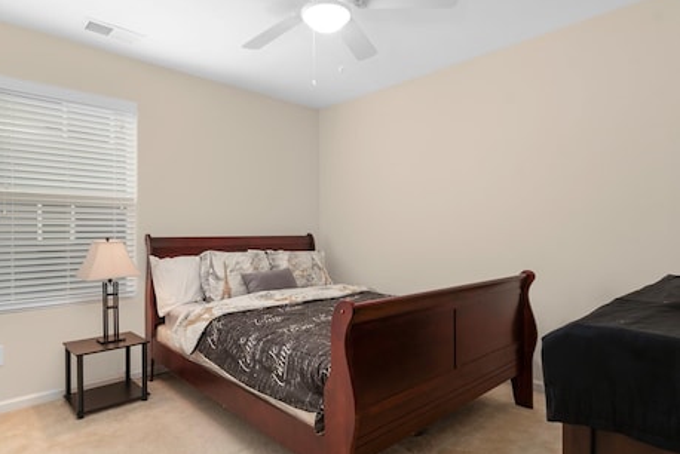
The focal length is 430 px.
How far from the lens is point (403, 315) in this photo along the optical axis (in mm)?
1923

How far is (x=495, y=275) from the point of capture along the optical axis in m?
3.32

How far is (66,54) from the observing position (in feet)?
9.82

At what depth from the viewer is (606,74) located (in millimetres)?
2772

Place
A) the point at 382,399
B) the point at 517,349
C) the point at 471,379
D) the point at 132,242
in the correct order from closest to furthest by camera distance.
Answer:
the point at 382,399
the point at 471,379
the point at 517,349
the point at 132,242

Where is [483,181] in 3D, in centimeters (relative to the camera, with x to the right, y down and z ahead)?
(111, -35, 336)

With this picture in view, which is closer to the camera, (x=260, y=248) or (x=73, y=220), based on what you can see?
(x=73, y=220)

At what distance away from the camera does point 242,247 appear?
3.92m

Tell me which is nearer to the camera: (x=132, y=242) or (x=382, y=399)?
(x=382, y=399)

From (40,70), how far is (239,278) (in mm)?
2002

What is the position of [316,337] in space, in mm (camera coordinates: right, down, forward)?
(-121, 566, 2182)

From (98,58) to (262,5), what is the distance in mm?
1447

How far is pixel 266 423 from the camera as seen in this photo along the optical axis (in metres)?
2.12

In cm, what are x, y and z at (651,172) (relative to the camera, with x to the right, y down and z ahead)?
(185, -32, 261)

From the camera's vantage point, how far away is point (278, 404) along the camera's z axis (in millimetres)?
2025

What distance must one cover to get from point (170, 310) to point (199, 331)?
0.65 m

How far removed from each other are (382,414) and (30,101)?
2997 mm

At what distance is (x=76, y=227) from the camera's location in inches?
120

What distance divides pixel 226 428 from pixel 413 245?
212 cm

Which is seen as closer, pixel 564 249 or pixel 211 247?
pixel 564 249

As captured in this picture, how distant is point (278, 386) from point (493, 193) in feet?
7.20

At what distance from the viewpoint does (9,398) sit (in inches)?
108

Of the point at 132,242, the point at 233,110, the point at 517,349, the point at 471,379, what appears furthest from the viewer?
the point at 233,110
